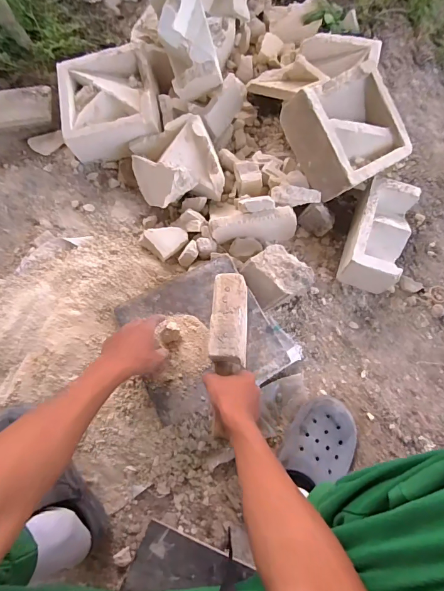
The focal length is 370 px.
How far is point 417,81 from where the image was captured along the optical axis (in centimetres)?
91.5

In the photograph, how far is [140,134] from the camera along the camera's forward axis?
814 millimetres

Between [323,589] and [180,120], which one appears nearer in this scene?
[323,589]

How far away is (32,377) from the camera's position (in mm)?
640

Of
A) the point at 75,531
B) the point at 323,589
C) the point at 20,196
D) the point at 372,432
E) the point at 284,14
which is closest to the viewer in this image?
the point at 323,589

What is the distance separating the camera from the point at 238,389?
20.58 inches

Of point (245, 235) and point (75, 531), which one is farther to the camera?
point (245, 235)

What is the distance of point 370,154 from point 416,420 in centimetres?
51.7

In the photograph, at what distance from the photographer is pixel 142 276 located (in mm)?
740

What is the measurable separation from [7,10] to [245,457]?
110.9 centimetres

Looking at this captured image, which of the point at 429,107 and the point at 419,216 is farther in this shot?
the point at 429,107

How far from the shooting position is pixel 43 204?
0.852 meters

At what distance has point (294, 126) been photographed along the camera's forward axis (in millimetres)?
734

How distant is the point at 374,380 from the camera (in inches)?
27.23

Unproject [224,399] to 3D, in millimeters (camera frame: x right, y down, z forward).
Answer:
(4, 146, 504)

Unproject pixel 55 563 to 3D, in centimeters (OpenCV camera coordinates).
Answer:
(-21.9, 35.2, 46.9)

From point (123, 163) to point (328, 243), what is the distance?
0.498 metres

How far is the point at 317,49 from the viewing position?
87.5cm

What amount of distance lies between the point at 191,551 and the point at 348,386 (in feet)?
1.290

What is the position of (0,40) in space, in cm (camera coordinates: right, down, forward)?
(-52.9, -60.9, 94.8)

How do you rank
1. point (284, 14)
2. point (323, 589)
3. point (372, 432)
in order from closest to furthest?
1. point (323, 589)
2. point (372, 432)
3. point (284, 14)

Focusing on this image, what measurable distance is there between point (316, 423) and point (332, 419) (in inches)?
1.12

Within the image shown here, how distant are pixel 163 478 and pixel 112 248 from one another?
455 millimetres
